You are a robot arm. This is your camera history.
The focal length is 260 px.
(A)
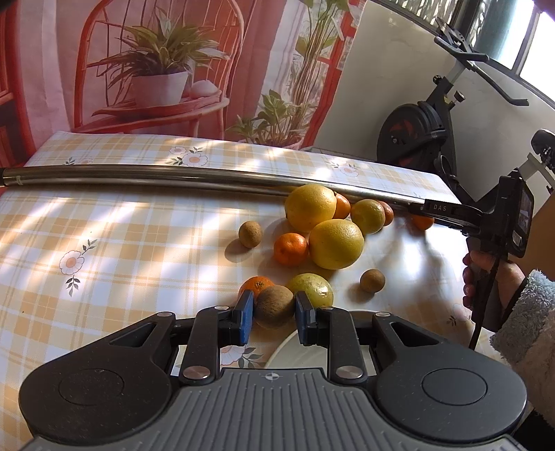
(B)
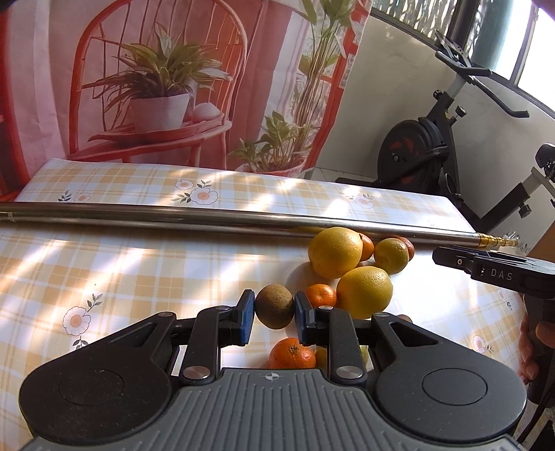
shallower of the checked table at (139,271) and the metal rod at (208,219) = the checked table
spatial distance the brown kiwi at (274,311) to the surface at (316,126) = 88.8 cm
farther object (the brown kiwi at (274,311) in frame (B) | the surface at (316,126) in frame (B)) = the surface at (316,126) in frame (B)
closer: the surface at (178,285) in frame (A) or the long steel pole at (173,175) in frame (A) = the surface at (178,285) in frame (A)
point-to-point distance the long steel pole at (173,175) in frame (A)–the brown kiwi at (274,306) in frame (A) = 23.3 cm
